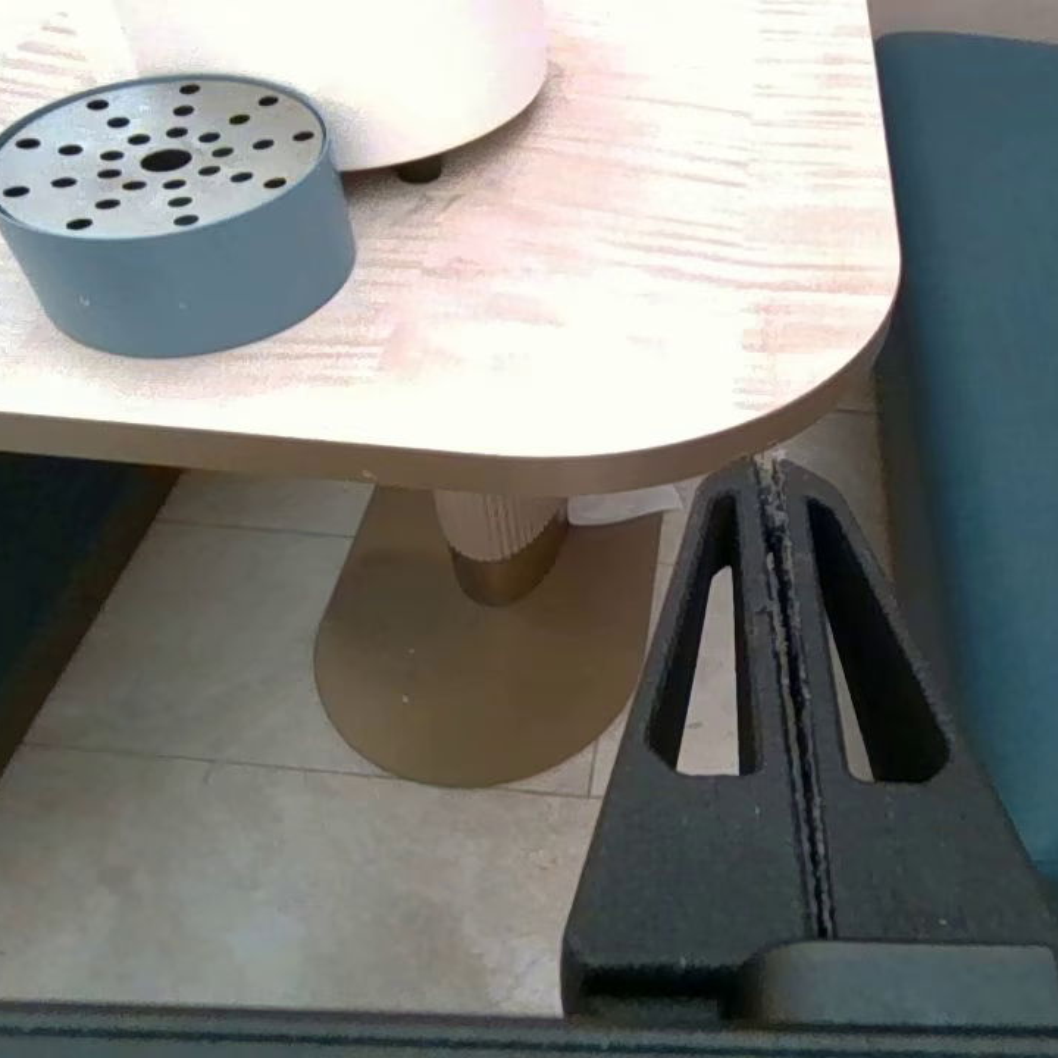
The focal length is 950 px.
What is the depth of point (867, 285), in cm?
39.8
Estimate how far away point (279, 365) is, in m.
0.348
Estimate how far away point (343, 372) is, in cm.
34.7
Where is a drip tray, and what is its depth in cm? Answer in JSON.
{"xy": [169, 207], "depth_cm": 32.2}
